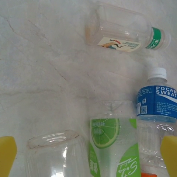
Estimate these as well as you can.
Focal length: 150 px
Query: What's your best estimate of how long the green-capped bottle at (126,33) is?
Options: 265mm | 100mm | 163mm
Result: 163mm
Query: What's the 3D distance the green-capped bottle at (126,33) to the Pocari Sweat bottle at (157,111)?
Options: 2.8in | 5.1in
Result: 5.1in
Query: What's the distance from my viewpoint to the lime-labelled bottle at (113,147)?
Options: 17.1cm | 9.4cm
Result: 17.1cm
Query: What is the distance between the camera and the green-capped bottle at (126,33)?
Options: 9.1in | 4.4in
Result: 9.1in
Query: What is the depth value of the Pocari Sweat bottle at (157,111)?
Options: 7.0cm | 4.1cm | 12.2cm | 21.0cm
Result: 21.0cm
